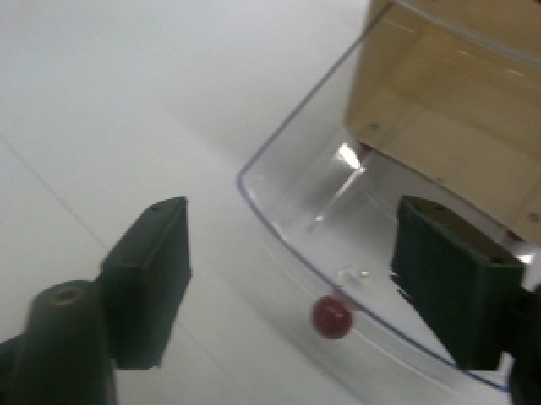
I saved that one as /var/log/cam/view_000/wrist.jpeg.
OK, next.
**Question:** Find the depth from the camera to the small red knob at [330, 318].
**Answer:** Approx. 14.5 cm.

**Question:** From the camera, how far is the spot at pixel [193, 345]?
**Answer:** Approx. 17.7 cm.

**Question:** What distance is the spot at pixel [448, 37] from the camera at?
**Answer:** Approx. 23.1 cm.

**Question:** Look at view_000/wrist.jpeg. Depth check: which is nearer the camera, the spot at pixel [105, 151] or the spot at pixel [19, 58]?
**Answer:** The spot at pixel [105, 151].

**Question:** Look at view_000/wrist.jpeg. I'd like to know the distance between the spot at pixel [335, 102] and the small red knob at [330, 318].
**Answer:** Approx. 12.0 cm.

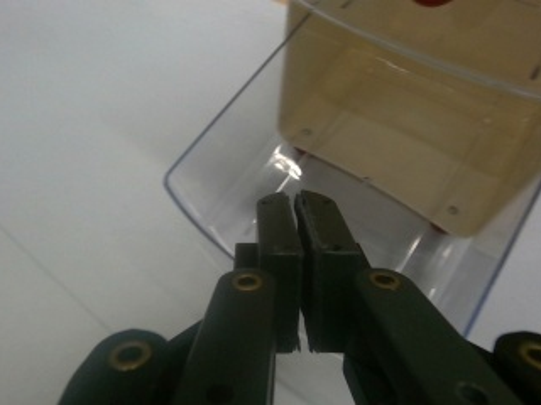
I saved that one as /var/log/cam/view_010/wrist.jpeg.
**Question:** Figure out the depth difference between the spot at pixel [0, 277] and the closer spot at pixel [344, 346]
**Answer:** Approx. 11.0 cm.

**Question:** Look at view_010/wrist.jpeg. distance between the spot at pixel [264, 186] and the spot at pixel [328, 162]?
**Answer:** Approx. 4.1 cm.

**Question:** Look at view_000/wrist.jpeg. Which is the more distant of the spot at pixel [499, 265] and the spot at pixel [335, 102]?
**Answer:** The spot at pixel [335, 102].

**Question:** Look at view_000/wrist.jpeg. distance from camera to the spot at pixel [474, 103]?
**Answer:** Approx. 22.2 cm.

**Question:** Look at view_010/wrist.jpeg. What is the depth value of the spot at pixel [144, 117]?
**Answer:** Approx. 25.8 cm.

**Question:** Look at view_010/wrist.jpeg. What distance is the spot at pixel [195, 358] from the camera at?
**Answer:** Approx. 5.3 cm.

